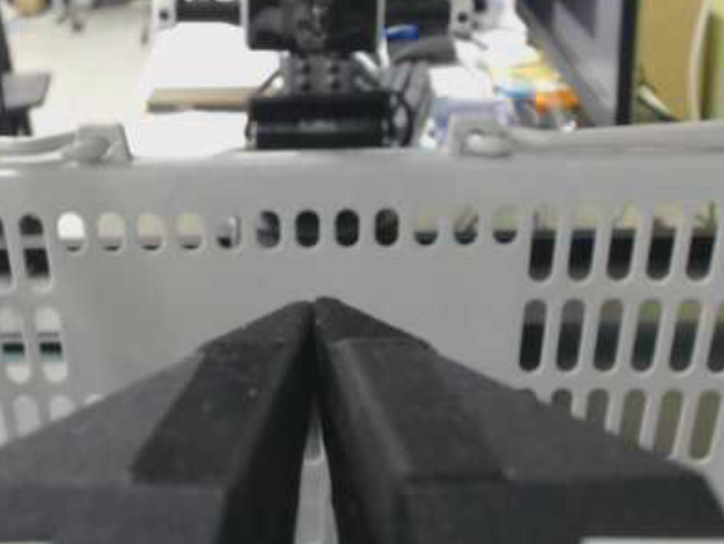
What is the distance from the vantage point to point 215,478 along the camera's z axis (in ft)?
0.286

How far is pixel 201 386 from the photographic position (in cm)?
11.1

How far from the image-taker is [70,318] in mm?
488

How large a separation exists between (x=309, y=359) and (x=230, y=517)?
0.056 metres

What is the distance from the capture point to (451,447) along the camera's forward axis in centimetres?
9.5

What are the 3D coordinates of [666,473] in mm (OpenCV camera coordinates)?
(22, 15, 88)

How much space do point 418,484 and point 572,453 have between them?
13 mm

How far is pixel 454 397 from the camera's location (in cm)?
10.8

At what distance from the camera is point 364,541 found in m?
0.113

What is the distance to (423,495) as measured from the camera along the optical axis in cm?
8.4

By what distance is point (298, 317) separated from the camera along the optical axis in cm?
14.5

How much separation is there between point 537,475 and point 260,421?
26mm

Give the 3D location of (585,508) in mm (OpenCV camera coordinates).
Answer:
(15, 16, 83)

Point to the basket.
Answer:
[265,184]
